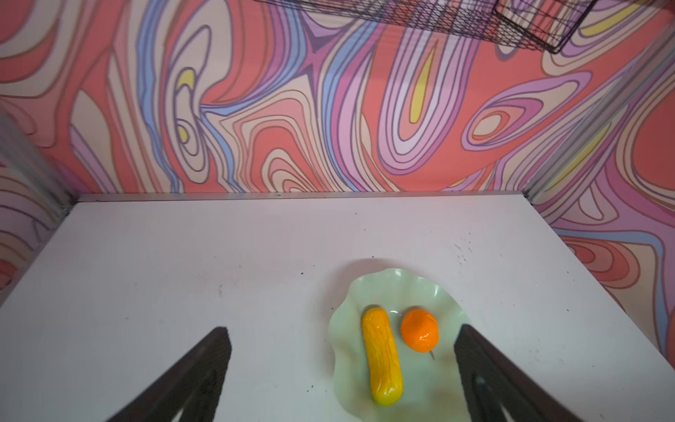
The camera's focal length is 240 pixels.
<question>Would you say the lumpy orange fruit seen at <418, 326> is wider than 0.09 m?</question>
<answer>no</answer>
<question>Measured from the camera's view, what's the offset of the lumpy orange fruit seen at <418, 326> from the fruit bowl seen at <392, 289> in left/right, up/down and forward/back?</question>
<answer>right: 0.03 m, down: 0.04 m, back: 0.05 m</answer>
